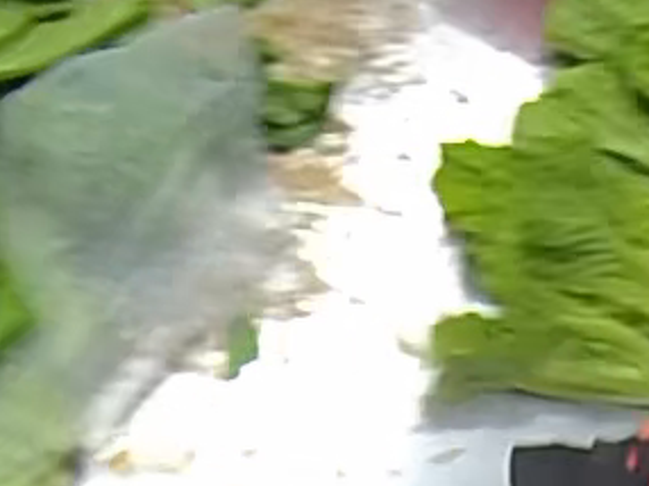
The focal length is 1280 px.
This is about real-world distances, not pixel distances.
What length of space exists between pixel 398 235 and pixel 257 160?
0.263ft

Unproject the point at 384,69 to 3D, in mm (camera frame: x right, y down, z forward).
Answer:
(32, -92, 676)

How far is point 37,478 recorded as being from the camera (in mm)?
509

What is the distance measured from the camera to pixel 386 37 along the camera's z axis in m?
0.69

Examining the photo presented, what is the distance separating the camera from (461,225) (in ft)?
2.02

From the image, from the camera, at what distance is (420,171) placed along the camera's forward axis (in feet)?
2.11

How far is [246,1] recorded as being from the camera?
70.6 cm

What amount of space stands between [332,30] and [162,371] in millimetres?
220

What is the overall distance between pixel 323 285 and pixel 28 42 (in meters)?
0.17

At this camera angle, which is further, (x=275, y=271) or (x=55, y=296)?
(x=275, y=271)

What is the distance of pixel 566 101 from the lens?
653 millimetres

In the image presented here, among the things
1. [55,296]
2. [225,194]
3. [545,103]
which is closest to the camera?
[55,296]

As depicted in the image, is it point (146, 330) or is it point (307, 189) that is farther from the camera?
point (307, 189)

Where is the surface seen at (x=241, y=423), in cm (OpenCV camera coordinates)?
(-3.6, 7.9, 56.2)

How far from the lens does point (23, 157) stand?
0.54 metres

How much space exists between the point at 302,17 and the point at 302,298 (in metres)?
0.17

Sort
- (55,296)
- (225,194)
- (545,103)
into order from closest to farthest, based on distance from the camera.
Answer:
1. (55,296)
2. (225,194)
3. (545,103)

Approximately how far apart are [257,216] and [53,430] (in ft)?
0.50

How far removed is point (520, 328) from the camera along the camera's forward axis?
21.94 inches

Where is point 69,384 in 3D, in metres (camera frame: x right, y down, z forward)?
(-0.106, 0.059, 0.533)

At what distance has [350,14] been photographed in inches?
27.34

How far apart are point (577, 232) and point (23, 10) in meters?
0.27

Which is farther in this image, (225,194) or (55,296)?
(225,194)
